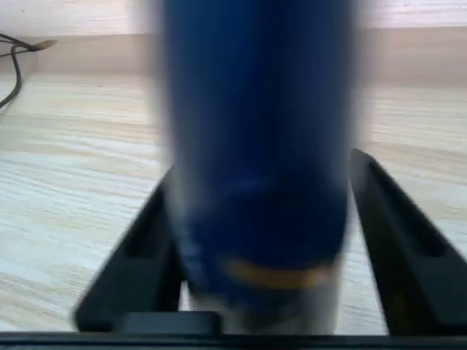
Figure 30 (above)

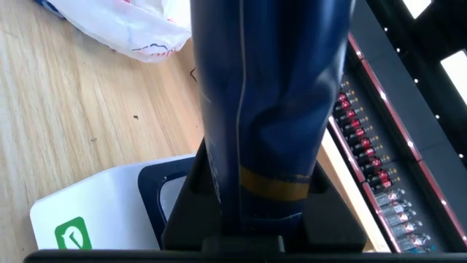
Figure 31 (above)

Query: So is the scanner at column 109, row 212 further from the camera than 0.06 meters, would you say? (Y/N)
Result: Y
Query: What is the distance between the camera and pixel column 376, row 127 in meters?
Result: Roughly 1.702 meters.
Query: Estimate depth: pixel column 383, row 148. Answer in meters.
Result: Somewhere near 1.677 meters.
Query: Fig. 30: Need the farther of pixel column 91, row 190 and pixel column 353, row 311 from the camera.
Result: It would be pixel column 91, row 190.
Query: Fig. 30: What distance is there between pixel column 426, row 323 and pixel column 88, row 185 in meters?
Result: Best guess: 0.250 meters.
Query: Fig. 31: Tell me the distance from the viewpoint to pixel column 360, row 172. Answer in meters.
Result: Around 1.667 meters.
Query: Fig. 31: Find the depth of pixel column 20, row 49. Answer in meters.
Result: Close to 0.170 meters.
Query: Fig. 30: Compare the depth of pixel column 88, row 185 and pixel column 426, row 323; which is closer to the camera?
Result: Pixel column 426, row 323, I think.
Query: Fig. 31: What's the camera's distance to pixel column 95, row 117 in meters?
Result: 0.203 meters.
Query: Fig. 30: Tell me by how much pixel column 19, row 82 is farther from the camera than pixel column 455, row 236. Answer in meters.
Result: by 0.273 meters
